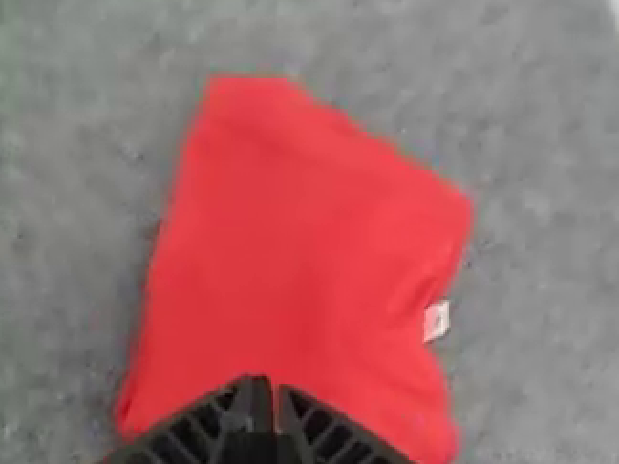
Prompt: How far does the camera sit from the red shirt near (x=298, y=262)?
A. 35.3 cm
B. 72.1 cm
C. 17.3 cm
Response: A

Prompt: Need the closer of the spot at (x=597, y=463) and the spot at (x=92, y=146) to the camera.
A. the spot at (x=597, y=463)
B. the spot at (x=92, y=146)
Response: B

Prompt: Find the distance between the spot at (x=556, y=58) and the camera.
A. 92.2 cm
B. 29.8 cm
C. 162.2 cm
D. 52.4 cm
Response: D

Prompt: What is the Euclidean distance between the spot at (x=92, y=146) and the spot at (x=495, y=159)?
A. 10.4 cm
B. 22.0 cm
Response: B

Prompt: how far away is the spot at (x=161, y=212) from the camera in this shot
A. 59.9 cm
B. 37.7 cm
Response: B

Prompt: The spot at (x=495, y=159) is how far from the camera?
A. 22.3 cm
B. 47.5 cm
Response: B

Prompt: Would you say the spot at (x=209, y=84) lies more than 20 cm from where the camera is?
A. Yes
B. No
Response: A

